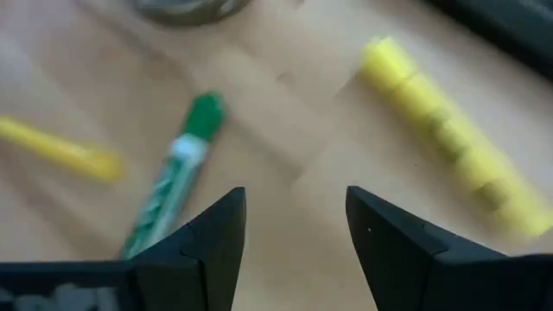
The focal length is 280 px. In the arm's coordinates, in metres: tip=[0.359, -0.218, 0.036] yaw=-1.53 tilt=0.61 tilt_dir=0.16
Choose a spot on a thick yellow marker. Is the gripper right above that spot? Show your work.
Thick yellow marker: pixel (449, 137)
Where the gripper would land: (301, 207)
Error right in the picture ≈ 0.075 m
Error up in the picture ≈ 0.033 m
Picture right, in the arm's axes = (cos(yaw), sin(yaw)) = (cos(-1.53), sin(-1.53)) = (0.041, -0.999)
Picture up, in the arm's axes = (-sin(yaw), cos(yaw)) = (0.999, 0.041)
Move = error right * picture right + error up * picture up = 0.075 * (0.041, -0.999) + 0.033 * (0.999, 0.041) = (0.036, -0.074) m
New position = tip + move = (0.359, -0.218) + (0.036, -0.074) = (0.395, -0.292) m
Length of the move = sqrt(0.036^2 + (-0.074)^2) = 0.082 m
Lined up (within 0.02 m)? 0.082 >= 0.02, so no
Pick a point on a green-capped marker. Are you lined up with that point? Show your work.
Green-capped marker: pixel (168, 198)
Where the gripper would land: (301, 207)
Error right in the picture ≈ -0.065 m
Error up in the picture ≈ 0.004 m
Picture right, in the arm's axes = (cos(yaw), sin(yaw)) = (cos(-1.53), sin(-1.53)) = (0.041, -0.999)
Picture up, in the arm's axes = (-sin(yaw), cos(yaw)) = (0.999, 0.041)
Move = error right * picture right + error up * picture up = -0.065 * (0.041, -0.999) + 0.004 * (0.999, 0.041) = (0.001, 0.065) m
New position = tip + move = (0.359, -0.218) + (0.001, 0.065) = (0.360, -0.153) m
Length of the move = sqrt(0.001^2 + 0.065^2) = 0.065 m
Lined up (within 0.02 m)? 0.065 >= 0.02, so no
